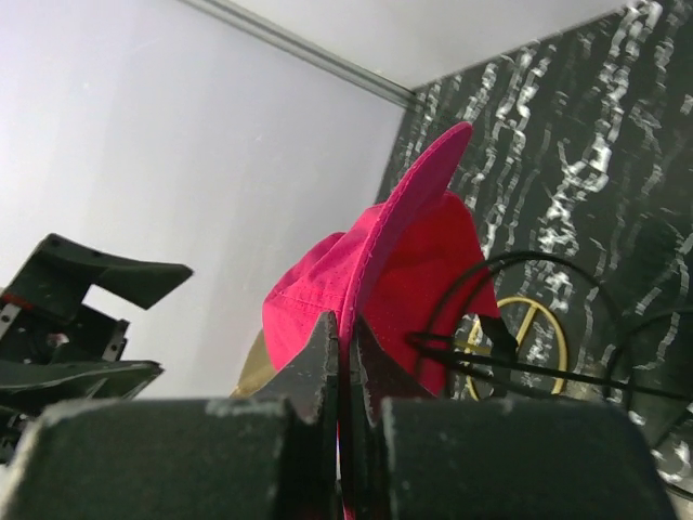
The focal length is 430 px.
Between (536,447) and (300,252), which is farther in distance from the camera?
(300,252)

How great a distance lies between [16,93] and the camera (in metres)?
0.698

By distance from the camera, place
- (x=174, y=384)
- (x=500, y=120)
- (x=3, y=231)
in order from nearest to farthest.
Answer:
(x=500, y=120) → (x=3, y=231) → (x=174, y=384)

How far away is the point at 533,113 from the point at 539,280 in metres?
0.234

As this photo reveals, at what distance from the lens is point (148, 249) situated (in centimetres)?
81.0

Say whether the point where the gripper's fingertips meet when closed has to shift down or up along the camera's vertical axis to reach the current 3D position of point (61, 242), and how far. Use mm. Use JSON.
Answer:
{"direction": "up", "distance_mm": 38}

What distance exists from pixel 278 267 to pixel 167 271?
0.554 metres

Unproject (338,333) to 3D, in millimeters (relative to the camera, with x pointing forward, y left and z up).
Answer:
(118, 3, -19)

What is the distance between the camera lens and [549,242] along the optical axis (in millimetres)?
481

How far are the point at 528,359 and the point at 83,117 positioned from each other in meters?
0.803

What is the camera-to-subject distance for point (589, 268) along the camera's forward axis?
42.8cm

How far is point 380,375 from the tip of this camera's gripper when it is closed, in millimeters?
62

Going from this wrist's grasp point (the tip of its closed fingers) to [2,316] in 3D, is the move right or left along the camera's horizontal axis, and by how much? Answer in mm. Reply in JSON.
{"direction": "left", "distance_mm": 256}

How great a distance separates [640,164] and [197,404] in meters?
0.487

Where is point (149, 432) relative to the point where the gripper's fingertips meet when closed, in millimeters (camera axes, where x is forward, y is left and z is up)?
(-117, 13, 7)

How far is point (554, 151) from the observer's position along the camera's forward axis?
1.669ft

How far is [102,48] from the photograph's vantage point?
72.6cm

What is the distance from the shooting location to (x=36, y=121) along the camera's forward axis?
28.09 inches

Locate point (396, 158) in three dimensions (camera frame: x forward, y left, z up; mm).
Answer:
(892, -97, 223)

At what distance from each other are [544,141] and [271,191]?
0.531m

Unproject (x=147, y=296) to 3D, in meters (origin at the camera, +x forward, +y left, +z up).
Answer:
(0.373, 0.180, -0.028)

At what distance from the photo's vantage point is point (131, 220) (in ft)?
2.594

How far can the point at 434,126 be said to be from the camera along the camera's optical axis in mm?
785

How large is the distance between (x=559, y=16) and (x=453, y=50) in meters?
0.196

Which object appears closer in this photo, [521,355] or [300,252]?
[521,355]

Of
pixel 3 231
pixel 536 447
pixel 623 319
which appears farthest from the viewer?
pixel 3 231

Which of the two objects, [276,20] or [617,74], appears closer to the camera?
[617,74]
